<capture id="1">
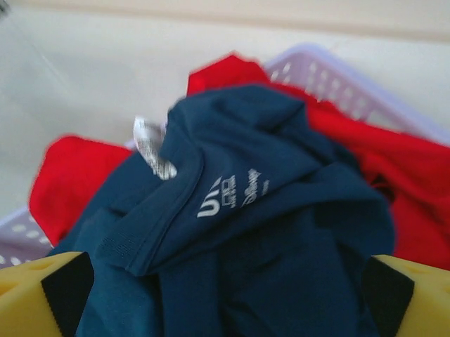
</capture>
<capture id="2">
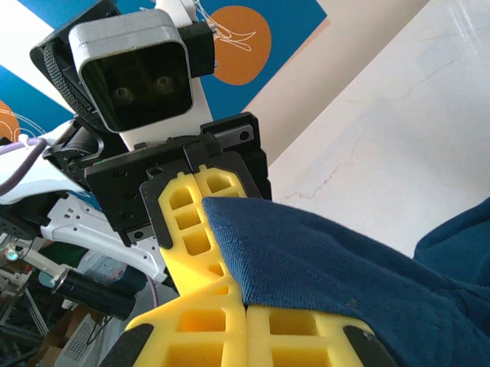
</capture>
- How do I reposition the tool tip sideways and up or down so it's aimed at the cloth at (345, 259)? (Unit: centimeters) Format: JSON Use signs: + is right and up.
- {"right_cm": 3.2, "up_cm": 0.6}
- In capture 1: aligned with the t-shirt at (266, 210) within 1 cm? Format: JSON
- {"result": false}
